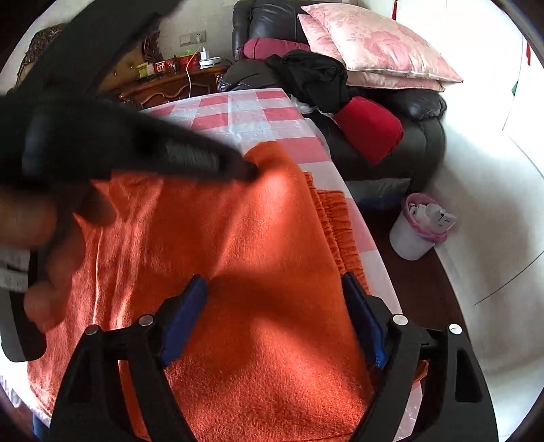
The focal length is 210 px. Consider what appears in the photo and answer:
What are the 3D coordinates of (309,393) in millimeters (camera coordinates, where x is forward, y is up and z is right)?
(68, -72, 16)

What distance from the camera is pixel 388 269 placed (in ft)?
2.61

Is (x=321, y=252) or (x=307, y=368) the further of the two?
(x=321, y=252)

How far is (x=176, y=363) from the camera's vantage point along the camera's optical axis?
0.250ft

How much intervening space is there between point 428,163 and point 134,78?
1713 millimetres

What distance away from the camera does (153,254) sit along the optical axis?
0.12 meters

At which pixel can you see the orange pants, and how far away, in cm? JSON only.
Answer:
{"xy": [238, 272], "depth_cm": 11.4}

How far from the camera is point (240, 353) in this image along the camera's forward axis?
0.08 m

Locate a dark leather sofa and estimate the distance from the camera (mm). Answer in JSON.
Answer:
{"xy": [418, 136], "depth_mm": 591}

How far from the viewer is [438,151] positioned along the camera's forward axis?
633mm

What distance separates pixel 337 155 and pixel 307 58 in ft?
1.17

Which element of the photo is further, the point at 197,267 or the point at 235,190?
the point at 235,190

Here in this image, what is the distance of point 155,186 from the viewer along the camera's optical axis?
15.9 centimetres

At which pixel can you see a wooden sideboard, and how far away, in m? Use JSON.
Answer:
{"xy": [170, 82], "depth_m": 0.755}

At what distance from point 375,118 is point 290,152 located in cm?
42.4

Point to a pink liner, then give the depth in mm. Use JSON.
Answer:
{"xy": [415, 228], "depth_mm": 678}

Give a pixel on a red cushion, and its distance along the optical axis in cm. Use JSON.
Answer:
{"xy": [371, 129], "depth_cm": 50.2}

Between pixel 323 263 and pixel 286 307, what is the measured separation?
1.23 inches

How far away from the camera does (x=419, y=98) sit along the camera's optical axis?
559 mm

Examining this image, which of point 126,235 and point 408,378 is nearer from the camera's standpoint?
point 408,378

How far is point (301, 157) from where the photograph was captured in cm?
22.3

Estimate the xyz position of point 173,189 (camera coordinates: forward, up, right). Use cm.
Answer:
(15.7, 3.0, -8.2)
